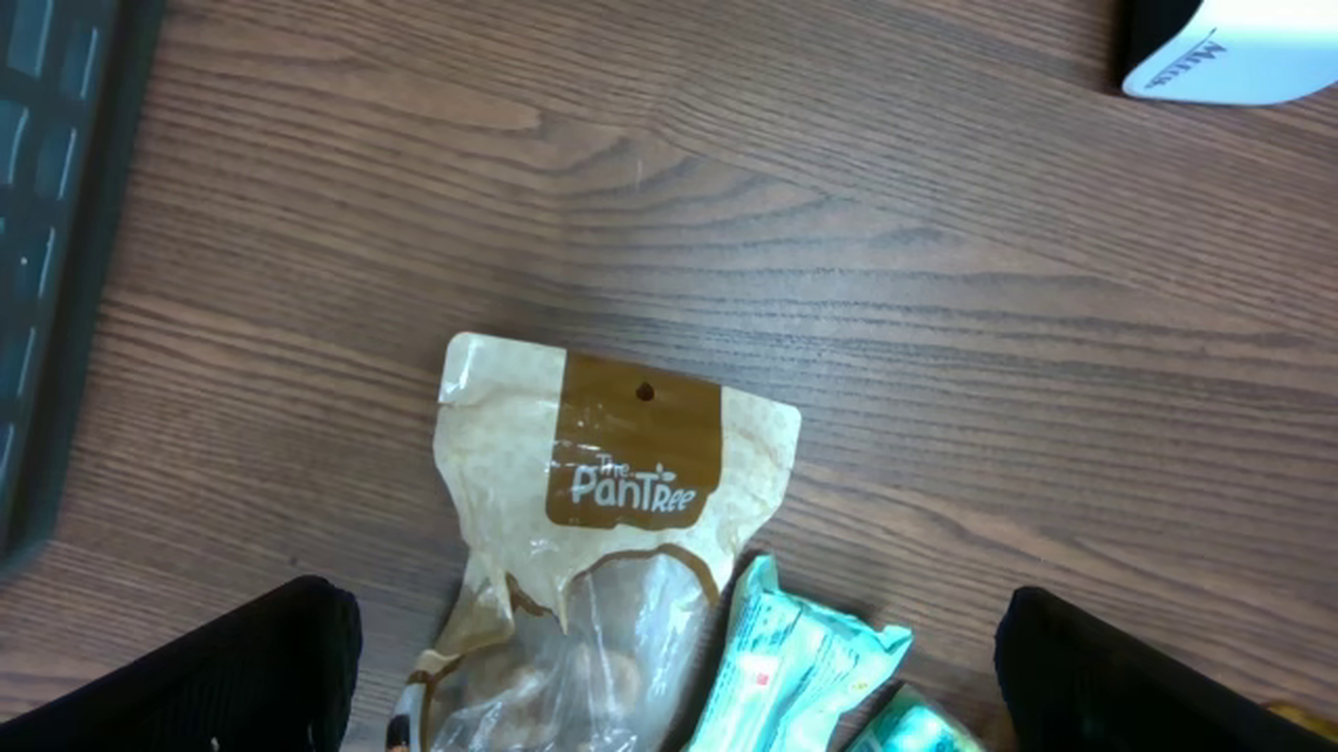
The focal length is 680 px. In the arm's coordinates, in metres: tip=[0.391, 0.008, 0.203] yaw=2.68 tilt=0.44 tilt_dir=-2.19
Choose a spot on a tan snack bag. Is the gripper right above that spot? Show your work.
Tan snack bag: pixel (617, 471)
Going straight down, the gripper lands at: (636, 460)
Offset right in the image ≈ -0.007 m
Offset up in the image ≈ -0.004 m
Image right, in the arm's axes = (cos(yaw), sin(yaw)) = (cos(2.68), sin(2.68)) = (-0.895, 0.445)
Image up, in the arm's axes = (-sin(yaw), cos(yaw)) = (-0.445, -0.895)
Move = offset right × image right + offset up × image up = -0.007 × (-0.895, 0.445) + (-0.004) × (-0.445, -0.895) = (0.008, 0.000) m
New position = tip + move = (0.391, 0.008) + (0.008, 0.000) = (0.399, 0.008) m
Distance to move = √(0.008² + 0.000²) = 0.008 m
Lined up (within 0.02 m)? 0.008 < 0.02, so yes
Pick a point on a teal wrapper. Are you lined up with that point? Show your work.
Teal wrapper: pixel (805, 669)
Going straight down, the gripper lands at: (636, 460)
Offset right in the image ≈ 0.070 m
Offset up in the image ≈ -0.090 m
Image right, in the arm's axes = (cos(yaw), sin(yaw)) = (cos(2.68), sin(2.68)) = (-0.895, 0.445)
Image up, in the arm's axes = (-sin(yaw), cos(yaw)) = (-0.445, -0.895)
Move = offset right × image right + offset up × image up = 0.070 × (-0.895, 0.445) + (-0.090) × (-0.445, -0.895) = (-0.023, 0.112) m
New position = tip + move = (0.391, 0.008) + (-0.023, 0.112) = (0.368, 0.120) m
Distance to move = √((-0.023)² + 0.112²) = 0.114 m
Lined up (within 0.02 m)? 0.114 ≥ 0.02, so no
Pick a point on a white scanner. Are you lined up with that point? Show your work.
White scanner: pixel (1234, 53)
Going straight down, the gripper lands at: (636, 460)
Offset right in the image ≈ 0.241 m
Offset up in the image ≈ 0.164 m
Image right, in the arm's axes = (cos(yaw), sin(yaw)) = (cos(2.68), sin(2.68)) = (-0.895, 0.445)
Image up, in the arm's axes = (-sin(yaw), cos(yaw)) = (-0.445, -0.895)
Move = offset right × image right + offset up × image up = 0.241 × (-0.895, 0.445) + 0.164 × (-0.445, -0.895) = (-0.289, -0.040) m
New position = tip + move = (0.391, 0.008) + (-0.289, -0.040) = (0.102, -0.032) m
Distance to move = √((-0.289)² + (-0.040)²) = 0.292 m
Lined up (within 0.02 m)? 0.292 ≥ 0.02, so no
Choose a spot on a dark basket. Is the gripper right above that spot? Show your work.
Dark basket: pixel (53, 251)
Going straight down, the gripper lands at: (636, 460)
Offset right in the image ≈ -0.217 m
Offset up in the image ≈ 0.076 m
Image right, in the arm's axes = (cos(yaw), sin(yaw)) = (cos(2.68), sin(2.68)) = (-0.895, 0.445)
Image up, in the arm's axes = (-sin(yaw), cos(yaw)) = (-0.445, -0.895)
Move = offset right × image right + offset up × image up = -0.217 × (-0.895, 0.445) + 0.076 × (-0.445, -0.895) = (0.160, -0.165) m
New position = tip + move = (0.391, 0.008) + (0.160, -0.165) = (0.551, -0.157) m
Distance to move = √(0.160² + (-0.165)²) = 0.230 m
Lined up (within 0.02 m)? 0.230 ≥ 0.02, so no
